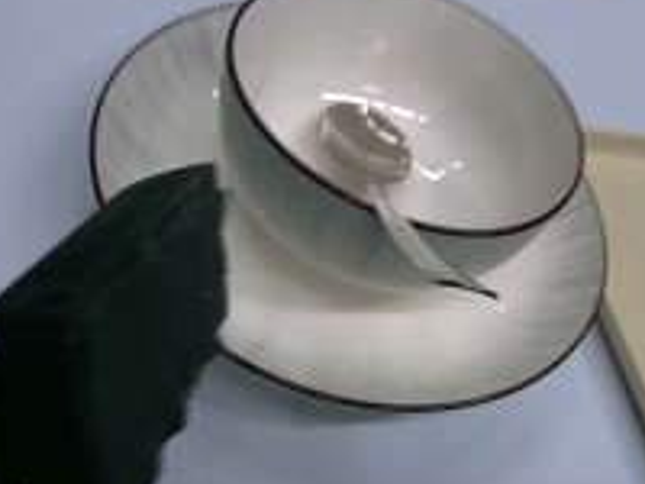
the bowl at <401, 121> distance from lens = 25.7 cm.
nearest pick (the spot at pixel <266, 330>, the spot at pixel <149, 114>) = The spot at pixel <266, 330>.
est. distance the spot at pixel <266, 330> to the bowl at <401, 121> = 9.9 cm.
